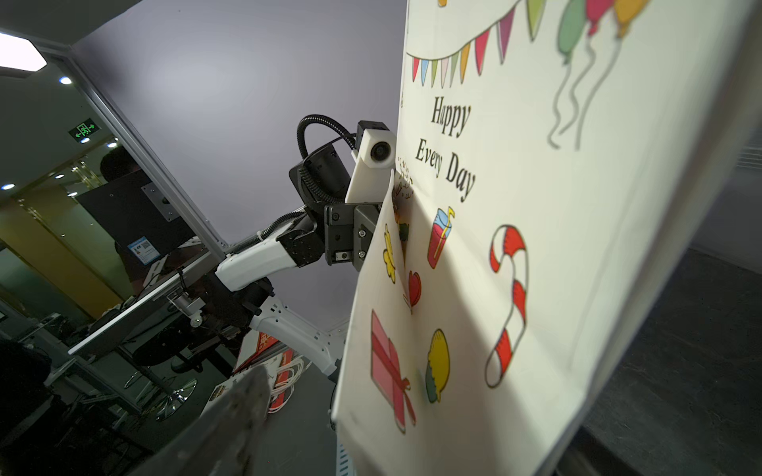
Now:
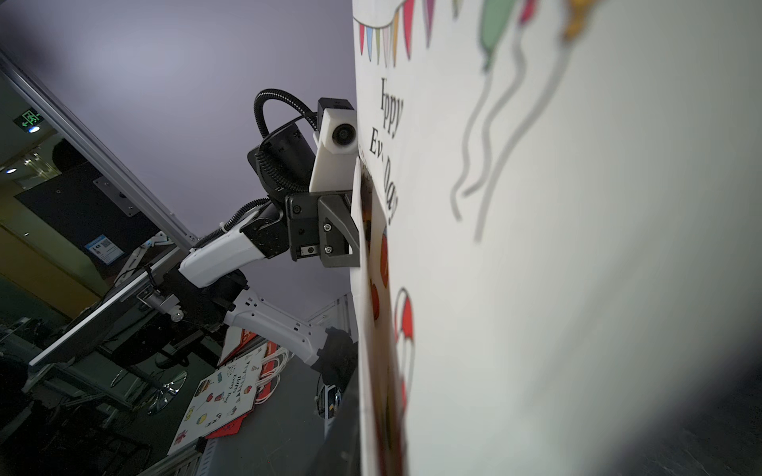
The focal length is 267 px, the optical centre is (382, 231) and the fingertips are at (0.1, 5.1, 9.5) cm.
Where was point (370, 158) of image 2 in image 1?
[415, 164]
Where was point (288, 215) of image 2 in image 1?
[327, 222]
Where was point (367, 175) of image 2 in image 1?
[405, 183]
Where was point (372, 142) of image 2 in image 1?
[419, 151]
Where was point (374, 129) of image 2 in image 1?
[422, 140]
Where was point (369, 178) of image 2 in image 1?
[407, 186]
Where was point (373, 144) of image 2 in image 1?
[420, 153]
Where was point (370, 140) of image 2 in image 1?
[417, 150]
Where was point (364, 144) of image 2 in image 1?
[408, 155]
